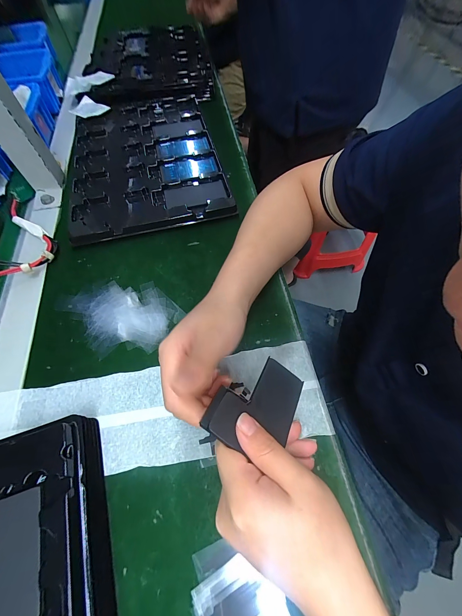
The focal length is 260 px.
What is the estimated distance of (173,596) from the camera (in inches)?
7.49

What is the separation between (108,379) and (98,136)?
1.394ft

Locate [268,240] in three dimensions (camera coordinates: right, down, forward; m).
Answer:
(0.039, -0.069, 0.262)

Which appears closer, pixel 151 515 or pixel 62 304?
pixel 151 515

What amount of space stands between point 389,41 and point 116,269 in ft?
1.89

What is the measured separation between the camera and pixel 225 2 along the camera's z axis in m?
0.57

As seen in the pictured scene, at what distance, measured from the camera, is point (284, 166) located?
602 mm

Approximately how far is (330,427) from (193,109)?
587 mm

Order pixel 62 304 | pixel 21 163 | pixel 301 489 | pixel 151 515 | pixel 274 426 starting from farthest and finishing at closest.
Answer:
pixel 21 163, pixel 62 304, pixel 151 515, pixel 274 426, pixel 301 489

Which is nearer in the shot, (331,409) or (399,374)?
(399,374)

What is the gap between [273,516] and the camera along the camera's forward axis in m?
0.13

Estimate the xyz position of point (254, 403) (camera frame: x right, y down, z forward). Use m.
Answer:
(0.017, 0.070, 0.186)

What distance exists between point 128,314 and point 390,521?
467 mm

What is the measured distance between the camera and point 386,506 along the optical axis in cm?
37.3

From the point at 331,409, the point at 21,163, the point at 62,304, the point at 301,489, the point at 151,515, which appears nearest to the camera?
the point at 301,489

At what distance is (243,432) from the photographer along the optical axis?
0.529ft

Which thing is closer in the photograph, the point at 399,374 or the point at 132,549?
the point at 132,549

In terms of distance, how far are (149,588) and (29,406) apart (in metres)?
0.19

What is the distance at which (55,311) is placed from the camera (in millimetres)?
305

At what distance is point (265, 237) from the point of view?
26.3 cm

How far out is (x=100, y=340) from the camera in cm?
28.6

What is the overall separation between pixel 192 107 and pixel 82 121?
7.98 inches

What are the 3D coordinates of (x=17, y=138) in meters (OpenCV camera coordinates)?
(-0.275, -0.219, 0.331)
